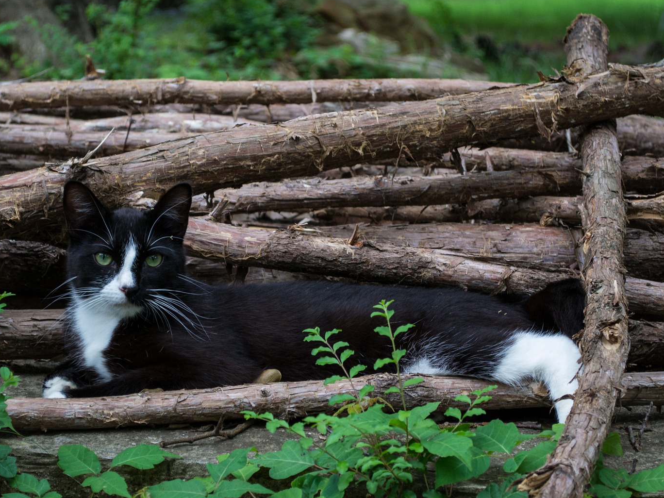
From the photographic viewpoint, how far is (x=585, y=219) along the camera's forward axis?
3.31 metres

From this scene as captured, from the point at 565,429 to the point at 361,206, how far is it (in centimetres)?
211

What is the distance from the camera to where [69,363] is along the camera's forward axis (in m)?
3.24

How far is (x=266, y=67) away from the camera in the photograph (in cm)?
810

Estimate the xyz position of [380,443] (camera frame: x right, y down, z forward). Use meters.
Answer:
(0.15, 0.62, 2.17)

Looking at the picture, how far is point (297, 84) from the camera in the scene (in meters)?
4.59

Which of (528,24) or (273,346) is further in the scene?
(528,24)

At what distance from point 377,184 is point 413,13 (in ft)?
35.1

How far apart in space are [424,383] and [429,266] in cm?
78

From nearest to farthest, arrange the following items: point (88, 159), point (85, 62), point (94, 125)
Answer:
point (88, 159) → point (94, 125) → point (85, 62)

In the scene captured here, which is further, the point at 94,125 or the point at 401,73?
the point at 401,73

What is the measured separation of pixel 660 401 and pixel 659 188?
5.15 ft

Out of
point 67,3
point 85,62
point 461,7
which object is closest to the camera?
point 85,62

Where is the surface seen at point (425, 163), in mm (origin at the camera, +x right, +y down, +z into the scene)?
(524, -483, 3925)

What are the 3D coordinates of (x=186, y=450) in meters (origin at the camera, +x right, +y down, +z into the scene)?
(-0.56, 0.78, 2.59)

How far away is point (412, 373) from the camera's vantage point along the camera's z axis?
290 cm

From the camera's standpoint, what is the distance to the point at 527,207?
404 centimetres

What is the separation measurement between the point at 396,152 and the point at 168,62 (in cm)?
500

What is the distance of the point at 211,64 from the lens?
7.97 metres

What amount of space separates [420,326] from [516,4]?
1326cm

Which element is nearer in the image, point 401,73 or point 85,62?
point 85,62

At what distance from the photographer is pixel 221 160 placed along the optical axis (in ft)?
10.9

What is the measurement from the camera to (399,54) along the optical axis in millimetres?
10310
